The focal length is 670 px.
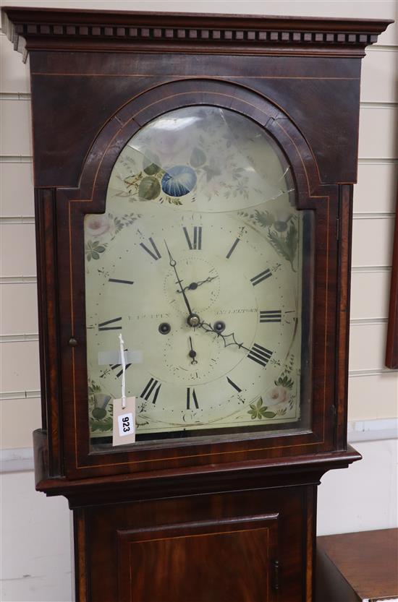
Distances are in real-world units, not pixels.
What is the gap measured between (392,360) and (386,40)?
0.76 m

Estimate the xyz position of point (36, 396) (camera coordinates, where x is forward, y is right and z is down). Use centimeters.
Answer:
(147, -36, 21)

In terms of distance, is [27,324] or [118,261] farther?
[27,324]

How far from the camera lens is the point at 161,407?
1.14 metres

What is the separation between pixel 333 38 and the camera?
42.8 inches

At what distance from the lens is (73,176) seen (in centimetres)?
103

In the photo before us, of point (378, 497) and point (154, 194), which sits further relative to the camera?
point (378, 497)

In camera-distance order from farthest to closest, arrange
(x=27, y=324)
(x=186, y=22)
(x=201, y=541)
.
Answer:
(x=27, y=324), (x=201, y=541), (x=186, y=22)

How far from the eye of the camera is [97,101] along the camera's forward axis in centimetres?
103

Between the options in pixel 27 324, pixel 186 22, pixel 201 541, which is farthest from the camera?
pixel 27 324

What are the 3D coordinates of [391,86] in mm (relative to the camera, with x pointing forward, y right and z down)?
(1558, 451, -503)

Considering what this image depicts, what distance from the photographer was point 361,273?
1.61 m

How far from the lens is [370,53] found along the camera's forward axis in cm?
154

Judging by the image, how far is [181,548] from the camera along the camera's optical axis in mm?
1193

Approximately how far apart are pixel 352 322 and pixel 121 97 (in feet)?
2.80

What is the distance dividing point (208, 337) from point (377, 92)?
2.58 ft

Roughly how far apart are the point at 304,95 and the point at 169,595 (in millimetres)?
907

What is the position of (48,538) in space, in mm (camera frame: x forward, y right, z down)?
(1518, -344, 541)

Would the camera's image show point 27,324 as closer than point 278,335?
No

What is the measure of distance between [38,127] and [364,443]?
1118 millimetres

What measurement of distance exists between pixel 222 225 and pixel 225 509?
0.51 m

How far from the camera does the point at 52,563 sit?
153 centimetres

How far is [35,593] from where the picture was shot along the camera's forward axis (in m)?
1.52
